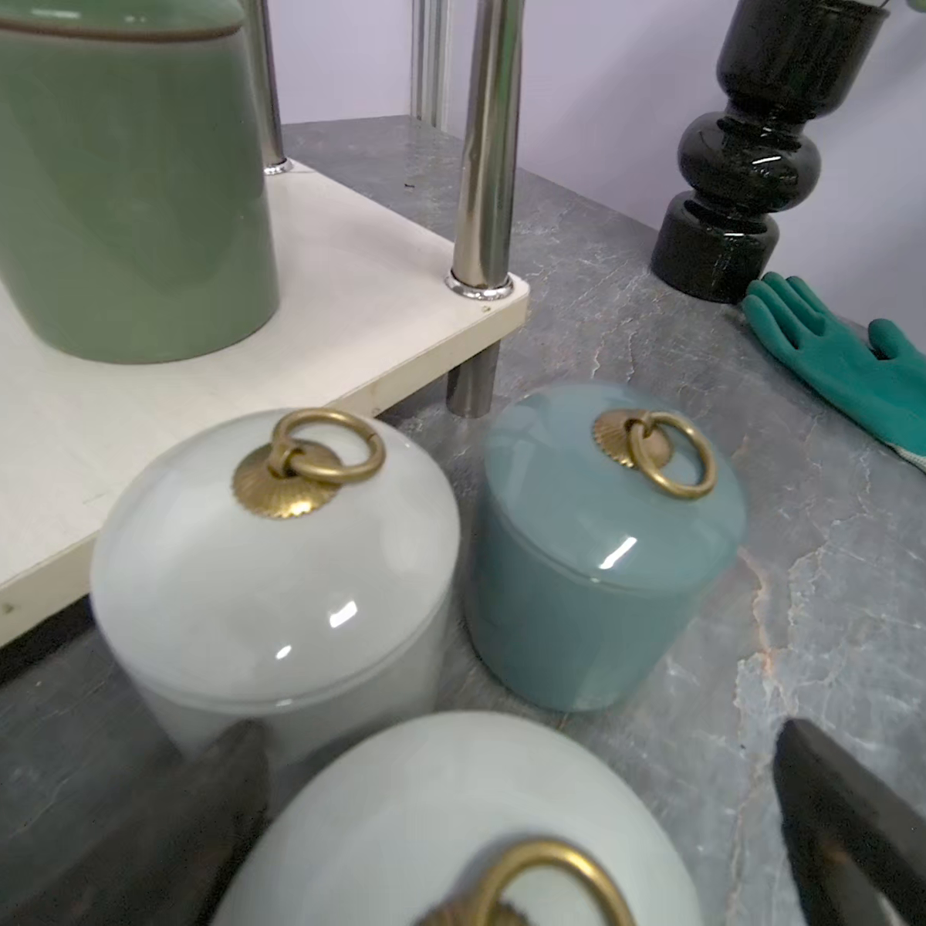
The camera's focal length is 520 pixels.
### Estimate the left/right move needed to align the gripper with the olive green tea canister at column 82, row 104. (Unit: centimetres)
That's 9.9 cm left.

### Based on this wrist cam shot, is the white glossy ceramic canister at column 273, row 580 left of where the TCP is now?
yes

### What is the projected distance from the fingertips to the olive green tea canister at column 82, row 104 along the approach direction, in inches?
Approx. 3.1 in.

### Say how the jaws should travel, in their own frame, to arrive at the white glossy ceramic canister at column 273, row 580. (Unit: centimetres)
It's 4.3 cm left, 2.7 cm up and 1.2 cm forward in the gripper's frame.

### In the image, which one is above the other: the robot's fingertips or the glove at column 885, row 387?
In the image, the glove at column 885, row 387 is above the robot's fingertips.

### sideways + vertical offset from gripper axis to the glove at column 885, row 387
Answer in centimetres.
The alignment correction needed for the glove at column 885, row 387 in the end effector's frame is 24.9 cm right and 2.9 cm down.

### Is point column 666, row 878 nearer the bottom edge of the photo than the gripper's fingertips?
Yes.

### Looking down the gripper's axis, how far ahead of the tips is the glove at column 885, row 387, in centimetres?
26.3 cm from the fingertips.

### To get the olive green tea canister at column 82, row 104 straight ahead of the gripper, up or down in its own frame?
For pointing at the olive green tea canister at column 82, row 104, the required vertical shift in the tool frame is up.

